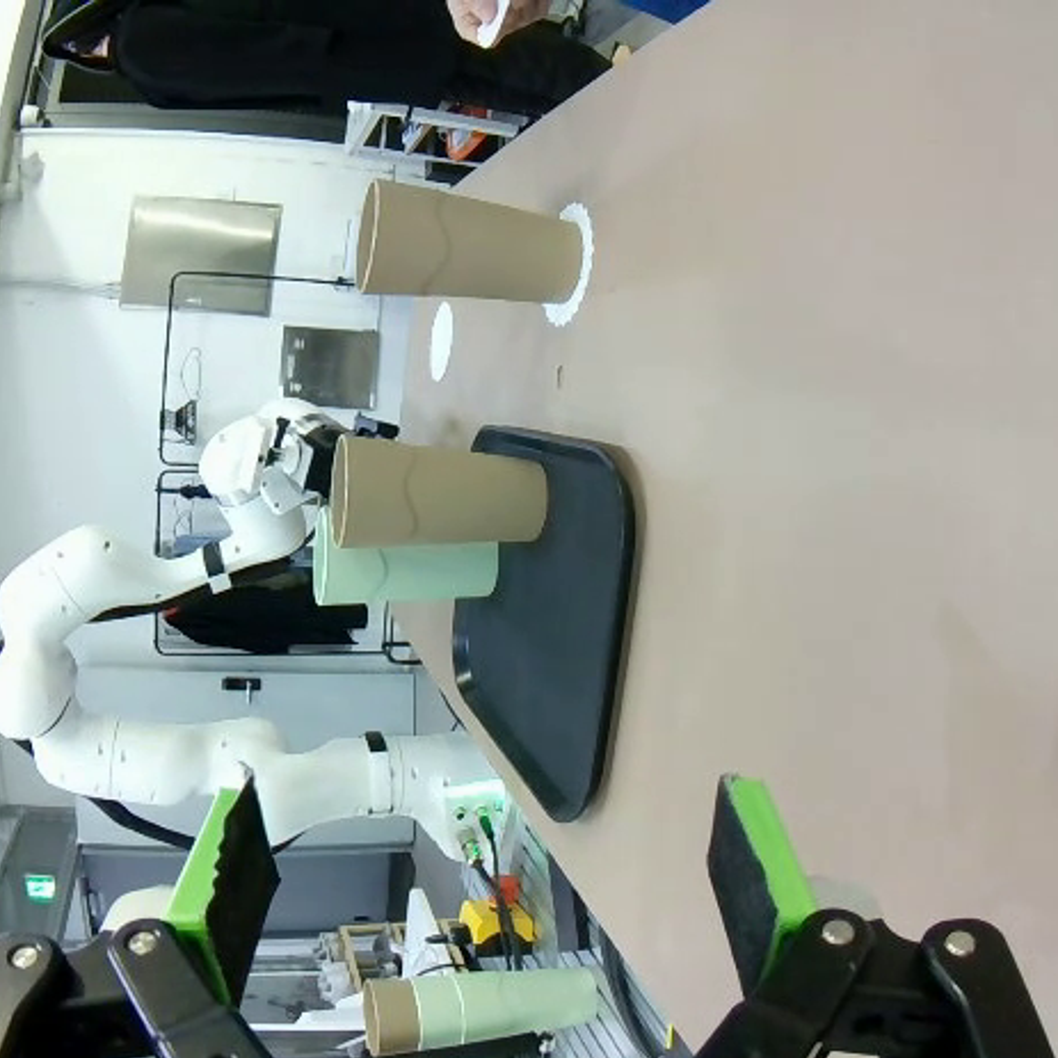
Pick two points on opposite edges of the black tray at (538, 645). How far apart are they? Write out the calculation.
Physical size ~ 26.3 cm
Edge pixels: (523, 775), (561, 437)
Size in the image = sqrt((561 - 523)**2 + (775 - 437)**2) = 340 px
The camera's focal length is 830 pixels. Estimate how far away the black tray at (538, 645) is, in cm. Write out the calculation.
Distance from the camera = focal length * physical size / size in the image = 830 * 26.3 / 340 = 64.2 cm
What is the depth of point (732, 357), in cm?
40.1
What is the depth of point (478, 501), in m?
0.610
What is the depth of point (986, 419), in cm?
24.7
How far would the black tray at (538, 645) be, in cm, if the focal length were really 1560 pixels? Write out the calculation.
Distance from the camera = focal length * physical size / size in the image = 1560 * 26.3 / 340 = 120.7 cm
